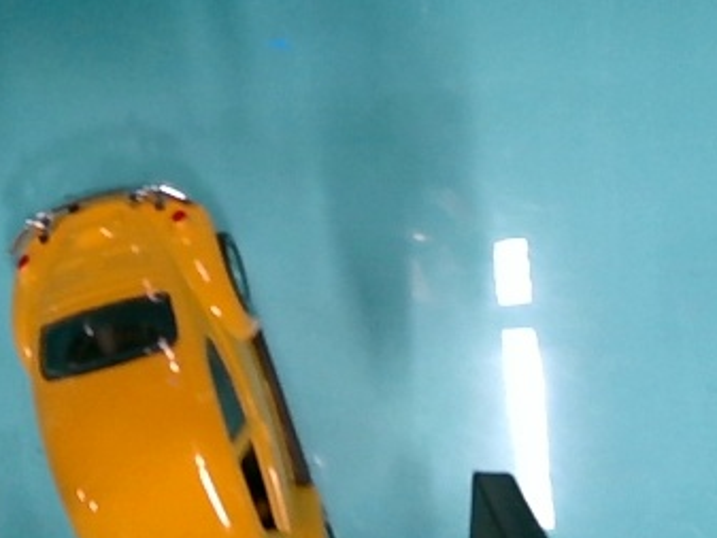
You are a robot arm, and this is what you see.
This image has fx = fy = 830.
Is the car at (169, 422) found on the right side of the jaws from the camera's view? No
